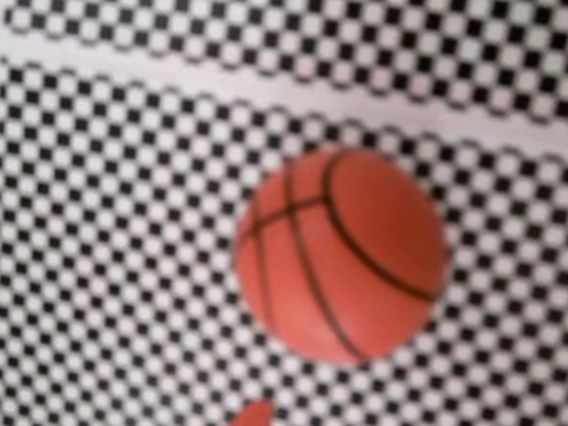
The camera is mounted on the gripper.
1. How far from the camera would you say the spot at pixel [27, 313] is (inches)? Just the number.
8.3
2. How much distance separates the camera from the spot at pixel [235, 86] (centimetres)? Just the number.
17.1
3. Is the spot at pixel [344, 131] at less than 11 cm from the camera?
no
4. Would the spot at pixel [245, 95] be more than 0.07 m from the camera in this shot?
yes
